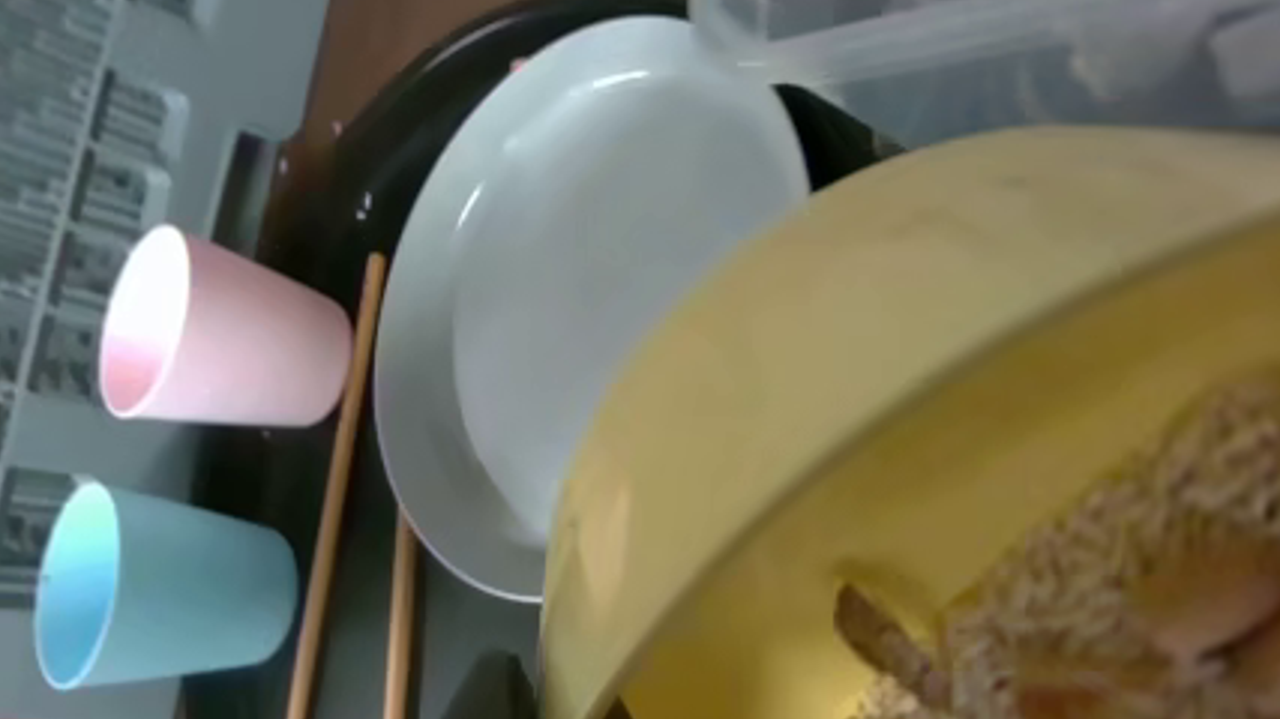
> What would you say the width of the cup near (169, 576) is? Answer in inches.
2.6
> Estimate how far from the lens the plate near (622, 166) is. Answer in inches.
12.9
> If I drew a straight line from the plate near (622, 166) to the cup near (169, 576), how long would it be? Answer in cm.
22.4
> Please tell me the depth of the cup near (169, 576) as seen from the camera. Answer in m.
0.362
